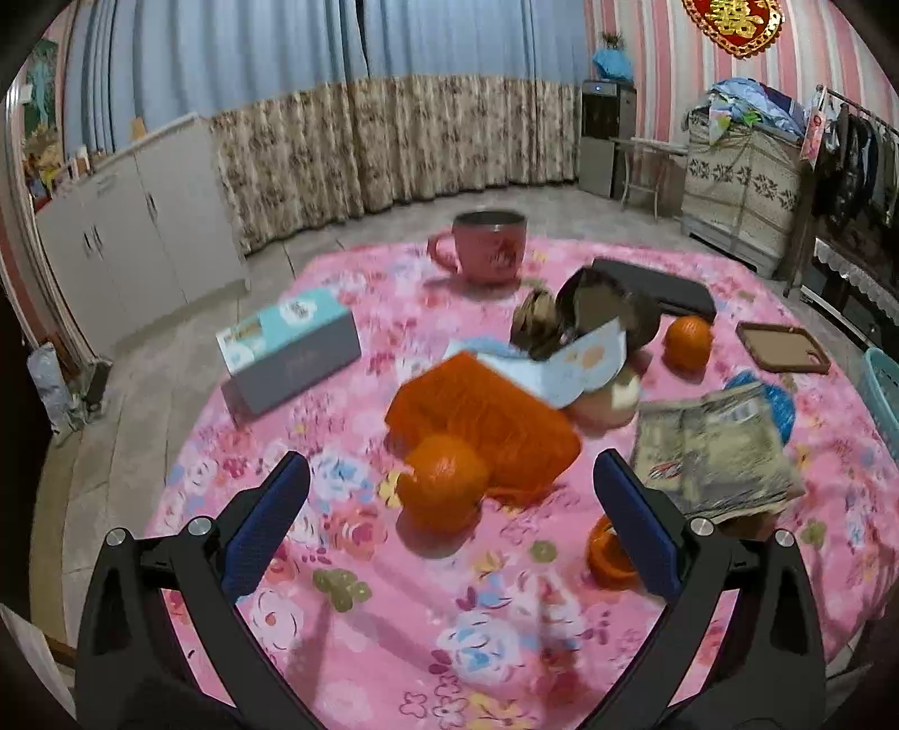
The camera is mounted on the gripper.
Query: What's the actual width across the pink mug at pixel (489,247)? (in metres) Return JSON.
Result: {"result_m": 0.101}
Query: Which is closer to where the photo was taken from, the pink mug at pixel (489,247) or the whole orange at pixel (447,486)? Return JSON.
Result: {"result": "whole orange"}
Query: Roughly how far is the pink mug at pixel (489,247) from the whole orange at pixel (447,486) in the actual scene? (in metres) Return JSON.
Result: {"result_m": 0.246}
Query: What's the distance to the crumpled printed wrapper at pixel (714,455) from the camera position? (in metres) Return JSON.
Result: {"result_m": 0.137}
